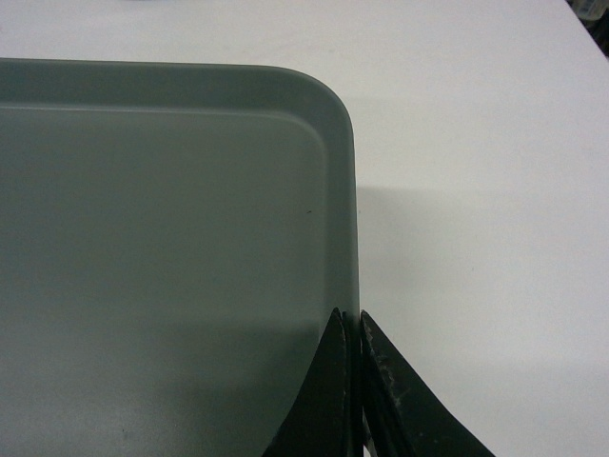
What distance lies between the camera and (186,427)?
0.315ft

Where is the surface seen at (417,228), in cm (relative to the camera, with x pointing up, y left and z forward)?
(0.4, -6.0, 21.9)

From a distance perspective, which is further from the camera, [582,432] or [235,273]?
[582,432]

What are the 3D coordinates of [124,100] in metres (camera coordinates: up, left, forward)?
(0.056, 0.078, 0.157)

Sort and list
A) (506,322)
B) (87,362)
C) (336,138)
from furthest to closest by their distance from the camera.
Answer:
(506,322)
(336,138)
(87,362)

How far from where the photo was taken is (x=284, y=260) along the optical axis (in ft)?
0.405

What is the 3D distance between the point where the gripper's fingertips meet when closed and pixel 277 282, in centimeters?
2.8

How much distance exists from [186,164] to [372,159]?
0.462 ft

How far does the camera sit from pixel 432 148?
0.258 meters

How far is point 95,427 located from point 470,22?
0.415 m

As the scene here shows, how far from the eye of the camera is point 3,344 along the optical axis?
106 mm

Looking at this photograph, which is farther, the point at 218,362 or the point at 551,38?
the point at 551,38

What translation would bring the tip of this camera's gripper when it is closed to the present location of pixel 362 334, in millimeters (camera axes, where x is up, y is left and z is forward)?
(0, -2, -14)

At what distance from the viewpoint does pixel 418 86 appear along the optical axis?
0.299m

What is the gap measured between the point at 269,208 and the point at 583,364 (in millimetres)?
163

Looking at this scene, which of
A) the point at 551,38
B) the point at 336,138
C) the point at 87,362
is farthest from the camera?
the point at 551,38

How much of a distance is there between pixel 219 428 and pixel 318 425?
0.044 m

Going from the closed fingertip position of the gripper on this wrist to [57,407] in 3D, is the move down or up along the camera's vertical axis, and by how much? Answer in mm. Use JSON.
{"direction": "down", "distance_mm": 22}

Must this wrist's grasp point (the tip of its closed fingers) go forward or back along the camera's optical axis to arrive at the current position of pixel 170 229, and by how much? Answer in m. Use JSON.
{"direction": "forward", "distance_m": 0.026}

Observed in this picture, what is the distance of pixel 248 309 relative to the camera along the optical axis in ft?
0.373

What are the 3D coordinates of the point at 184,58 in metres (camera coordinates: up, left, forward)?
(0.151, 0.109, 0.323)

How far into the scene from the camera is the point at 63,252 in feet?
0.399

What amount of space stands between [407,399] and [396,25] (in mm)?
368

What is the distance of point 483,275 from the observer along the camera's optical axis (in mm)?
202

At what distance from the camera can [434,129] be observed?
0.883 ft

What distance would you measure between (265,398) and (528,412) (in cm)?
12.9
